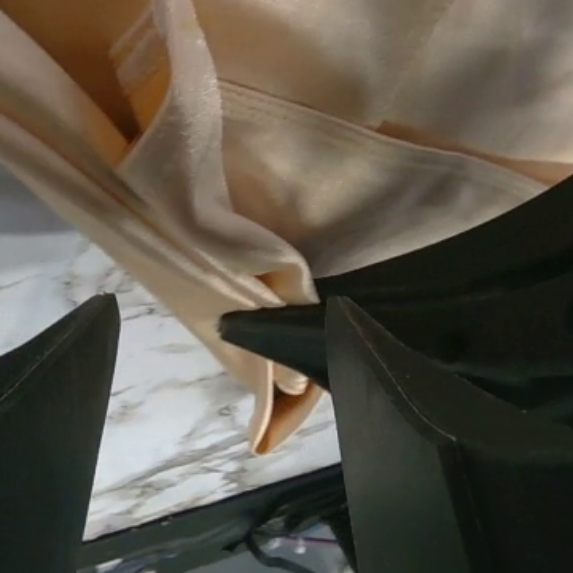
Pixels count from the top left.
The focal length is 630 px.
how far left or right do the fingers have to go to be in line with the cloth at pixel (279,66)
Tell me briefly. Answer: That's 0.014m right.
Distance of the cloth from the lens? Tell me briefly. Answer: It's roughly 0.145m from the lens.
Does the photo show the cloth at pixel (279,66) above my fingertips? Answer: Yes.
